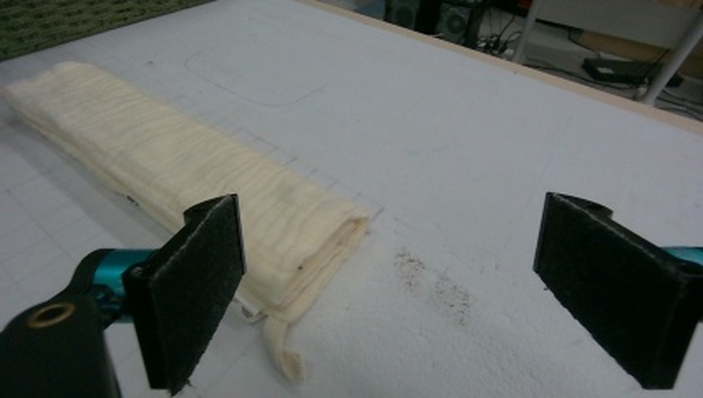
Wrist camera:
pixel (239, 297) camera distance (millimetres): 181
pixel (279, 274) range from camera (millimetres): 167
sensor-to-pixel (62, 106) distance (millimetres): 259
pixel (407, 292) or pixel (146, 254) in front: pixel (146, 254)
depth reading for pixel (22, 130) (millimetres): 274
